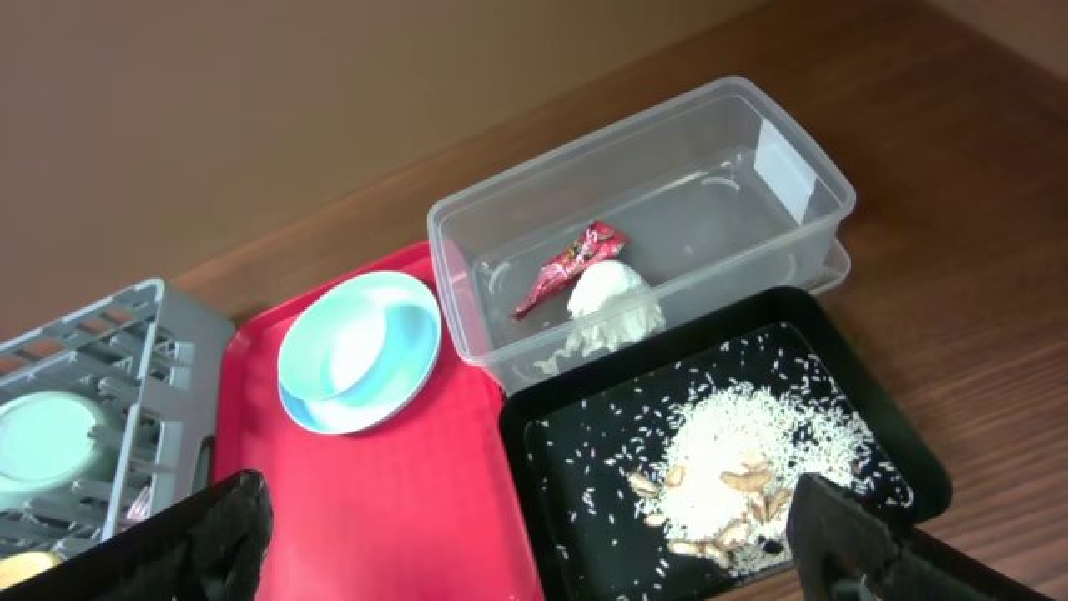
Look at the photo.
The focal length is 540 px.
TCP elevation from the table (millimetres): 341
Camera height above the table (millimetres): 435
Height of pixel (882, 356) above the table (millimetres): 0
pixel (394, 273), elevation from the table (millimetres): 21
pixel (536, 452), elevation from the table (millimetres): 0
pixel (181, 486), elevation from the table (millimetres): 43
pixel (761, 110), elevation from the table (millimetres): 93
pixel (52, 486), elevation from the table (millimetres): 76
